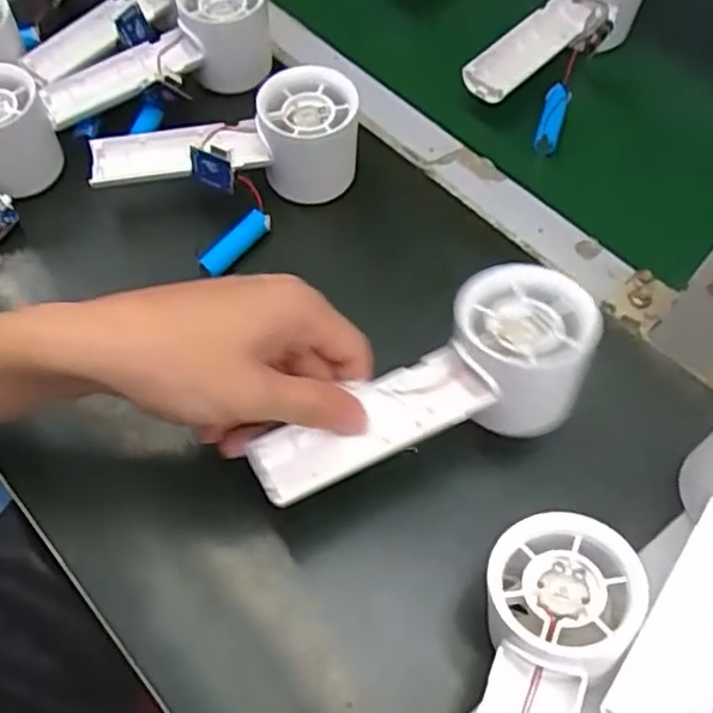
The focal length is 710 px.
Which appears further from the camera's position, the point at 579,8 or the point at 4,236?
the point at 579,8

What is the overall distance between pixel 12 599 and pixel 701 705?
43.7 cm

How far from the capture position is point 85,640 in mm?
466

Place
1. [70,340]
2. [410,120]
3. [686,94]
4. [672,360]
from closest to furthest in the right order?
[70,340] → [672,360] → [410,120] → [686,94]

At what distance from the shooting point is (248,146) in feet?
1.370

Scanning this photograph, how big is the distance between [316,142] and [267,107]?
0.150ft

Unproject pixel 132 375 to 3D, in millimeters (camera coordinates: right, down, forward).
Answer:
(-84, 7, 258)

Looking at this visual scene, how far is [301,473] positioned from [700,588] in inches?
6.72

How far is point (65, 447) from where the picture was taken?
14.38 inches

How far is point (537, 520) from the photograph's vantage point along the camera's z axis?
289 mm

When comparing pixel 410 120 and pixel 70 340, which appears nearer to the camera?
pixel 70 340

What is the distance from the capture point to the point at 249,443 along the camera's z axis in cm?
30.1

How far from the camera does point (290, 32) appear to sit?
50.0 centimetres

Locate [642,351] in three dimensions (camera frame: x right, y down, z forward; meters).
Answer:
(0.155, -0.002, 0.398)

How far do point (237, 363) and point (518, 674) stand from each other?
164 millimetres

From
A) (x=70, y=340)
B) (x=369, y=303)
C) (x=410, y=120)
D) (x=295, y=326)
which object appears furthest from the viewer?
(x=410, y=120)

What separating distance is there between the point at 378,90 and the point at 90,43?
0.193m

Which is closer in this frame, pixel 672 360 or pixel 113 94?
pixel 672 360

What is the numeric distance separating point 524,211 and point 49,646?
42.1 centimetres

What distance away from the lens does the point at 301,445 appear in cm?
30.7

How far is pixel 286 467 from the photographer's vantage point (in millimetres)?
301

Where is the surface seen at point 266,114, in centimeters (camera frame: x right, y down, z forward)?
(-5.2, -13.7, 40.9)

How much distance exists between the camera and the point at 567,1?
1.668 feet
